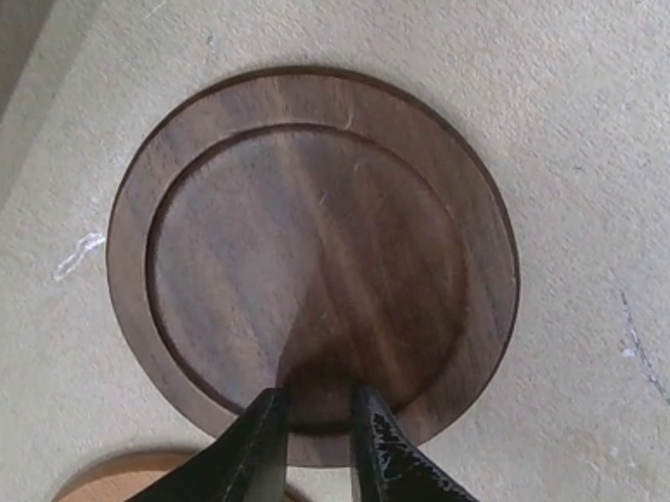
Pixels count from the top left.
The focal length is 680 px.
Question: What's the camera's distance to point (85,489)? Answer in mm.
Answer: 168 mm or so.

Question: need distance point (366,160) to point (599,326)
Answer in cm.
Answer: ~6.2 cm

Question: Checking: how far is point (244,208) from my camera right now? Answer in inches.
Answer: 5.7 in from the camera.

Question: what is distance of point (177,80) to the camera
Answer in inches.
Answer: Estimated at 5.7 in.

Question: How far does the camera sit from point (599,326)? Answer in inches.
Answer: Around 5.6 in.

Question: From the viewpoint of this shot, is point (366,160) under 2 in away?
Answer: no

